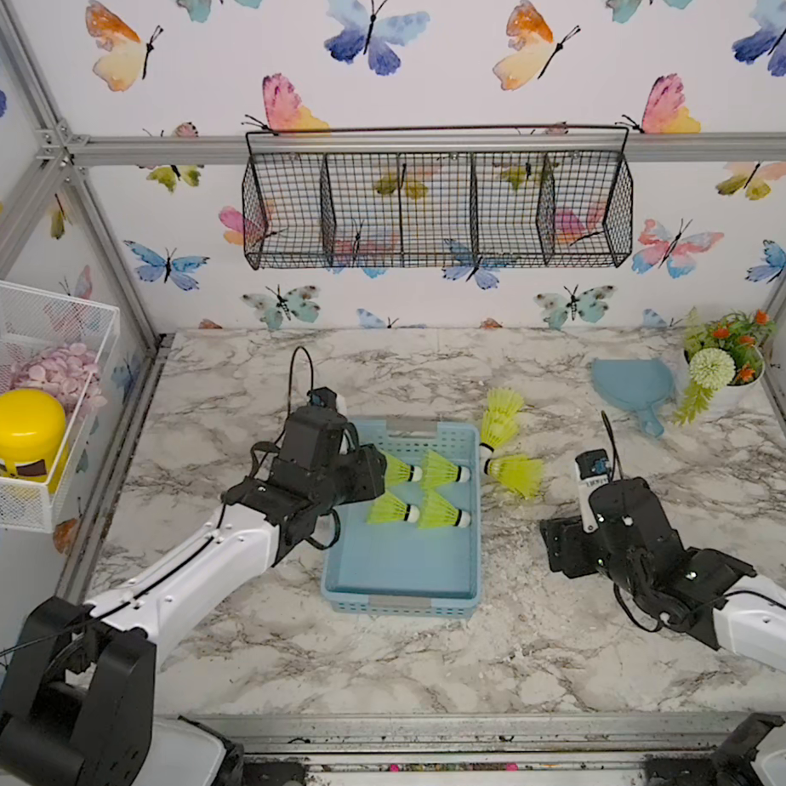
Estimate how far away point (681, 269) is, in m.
1.158
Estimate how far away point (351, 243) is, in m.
1.117
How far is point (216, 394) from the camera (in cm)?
115.5
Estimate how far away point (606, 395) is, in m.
1.128
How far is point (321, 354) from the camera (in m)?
1.216
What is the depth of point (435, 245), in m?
1.122
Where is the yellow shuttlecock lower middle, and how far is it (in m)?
(435, 511), 0.958 m
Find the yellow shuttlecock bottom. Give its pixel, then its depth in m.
(436, 471), 1.005 m
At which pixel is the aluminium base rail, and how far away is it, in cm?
(523, 776), 76.8 cm
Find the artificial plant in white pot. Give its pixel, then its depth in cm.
(723, 354), 98.9 cm
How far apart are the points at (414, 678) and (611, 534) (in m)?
0.360
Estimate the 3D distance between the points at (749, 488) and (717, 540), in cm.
12.3
